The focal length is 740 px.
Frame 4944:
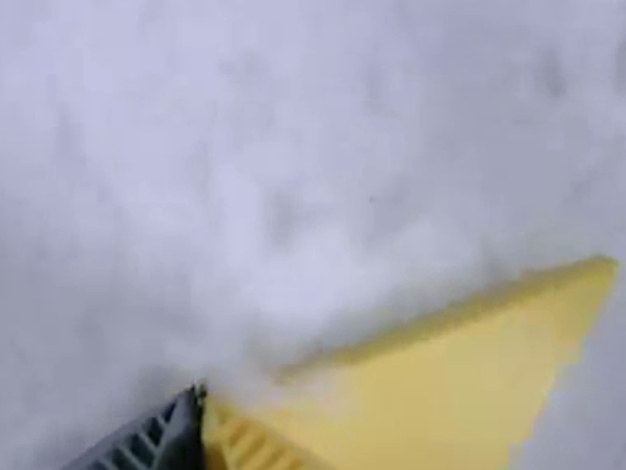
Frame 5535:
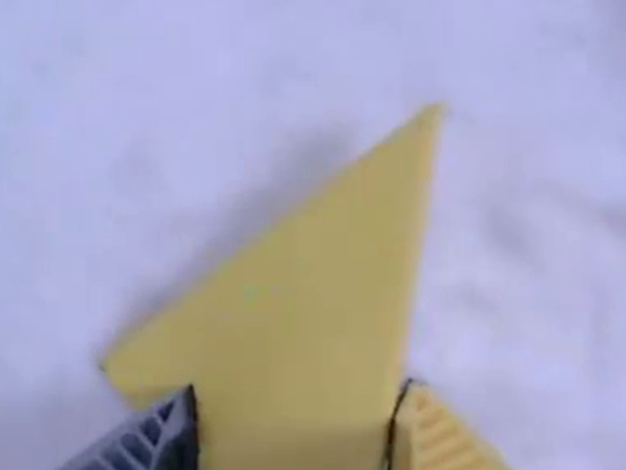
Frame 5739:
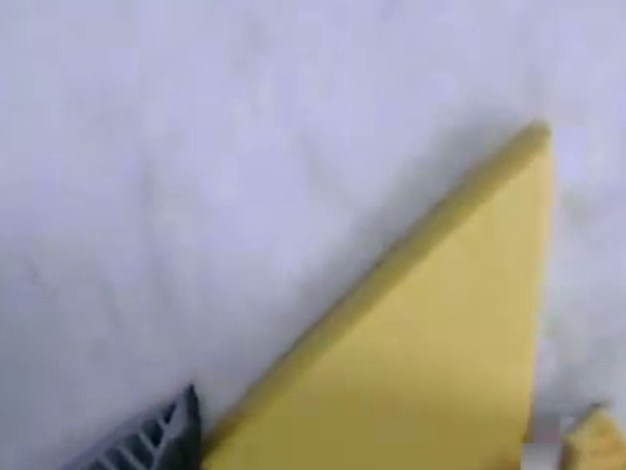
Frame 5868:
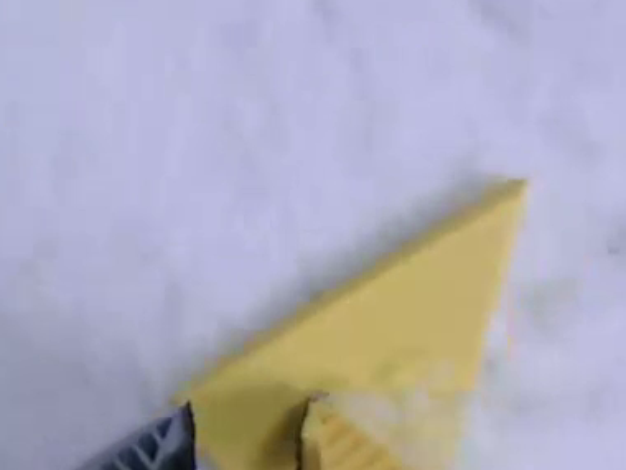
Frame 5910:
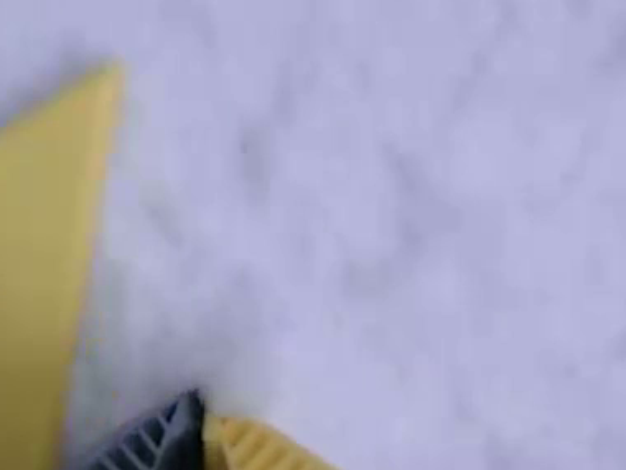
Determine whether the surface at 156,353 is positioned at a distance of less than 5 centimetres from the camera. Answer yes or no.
no
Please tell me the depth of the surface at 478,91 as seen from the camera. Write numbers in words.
eleven centimetres
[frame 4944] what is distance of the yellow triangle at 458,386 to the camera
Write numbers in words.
twelve centimetres
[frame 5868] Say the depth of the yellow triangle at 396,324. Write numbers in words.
thirteen centimetres
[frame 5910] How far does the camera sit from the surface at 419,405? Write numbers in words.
twelve centimetres
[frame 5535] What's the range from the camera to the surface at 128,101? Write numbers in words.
eleven centimetres
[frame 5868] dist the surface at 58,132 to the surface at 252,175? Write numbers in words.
three centimetres
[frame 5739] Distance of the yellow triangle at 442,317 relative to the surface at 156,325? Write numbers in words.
four centimetres
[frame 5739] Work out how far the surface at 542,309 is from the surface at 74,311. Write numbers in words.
seven centimetres
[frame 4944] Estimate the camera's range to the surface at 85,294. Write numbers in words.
twelve centimetres
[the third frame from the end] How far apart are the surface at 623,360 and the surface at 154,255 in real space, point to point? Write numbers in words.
seven centimetres
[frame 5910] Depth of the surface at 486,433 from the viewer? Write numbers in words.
twelve centimetres
